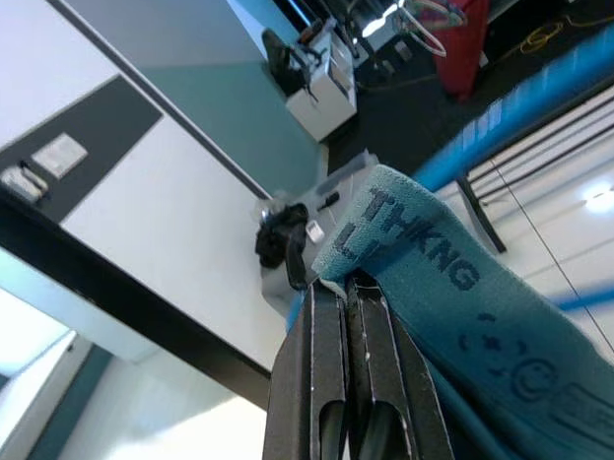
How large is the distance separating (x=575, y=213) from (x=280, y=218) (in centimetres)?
88.2

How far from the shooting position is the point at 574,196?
3.811ft

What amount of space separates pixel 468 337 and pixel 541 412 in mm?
33

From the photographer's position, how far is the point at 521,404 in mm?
107

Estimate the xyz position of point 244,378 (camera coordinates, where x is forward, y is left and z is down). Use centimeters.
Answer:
(121.2, 18.8, 45.0)

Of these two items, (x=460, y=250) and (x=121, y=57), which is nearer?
(x=460, y=250)

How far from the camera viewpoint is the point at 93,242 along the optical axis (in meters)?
1.005

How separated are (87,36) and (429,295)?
1.626 meters

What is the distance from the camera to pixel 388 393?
2.68 inches

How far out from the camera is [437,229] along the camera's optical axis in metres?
0.097

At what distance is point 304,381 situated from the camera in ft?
0.232

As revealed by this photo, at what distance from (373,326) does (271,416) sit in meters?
0.025

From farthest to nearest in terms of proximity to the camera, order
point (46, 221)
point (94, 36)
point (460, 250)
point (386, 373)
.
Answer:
point (94, 36) > point (46, 221) > point (460, 250) > point (386, 373)

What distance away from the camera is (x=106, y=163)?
3.807 ft

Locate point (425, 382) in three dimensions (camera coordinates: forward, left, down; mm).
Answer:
(71, -21, 27)

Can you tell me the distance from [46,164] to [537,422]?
1.180 metres

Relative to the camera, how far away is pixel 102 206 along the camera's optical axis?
3.546 ft

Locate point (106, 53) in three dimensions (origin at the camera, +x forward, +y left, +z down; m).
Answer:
(1.390, 0.697, -0.615)

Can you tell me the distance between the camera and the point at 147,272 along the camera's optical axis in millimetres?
1081

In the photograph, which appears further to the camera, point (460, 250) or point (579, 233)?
point (579, 233)

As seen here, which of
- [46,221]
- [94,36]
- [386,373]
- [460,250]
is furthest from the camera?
[94,36]

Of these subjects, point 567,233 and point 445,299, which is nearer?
point 445,299
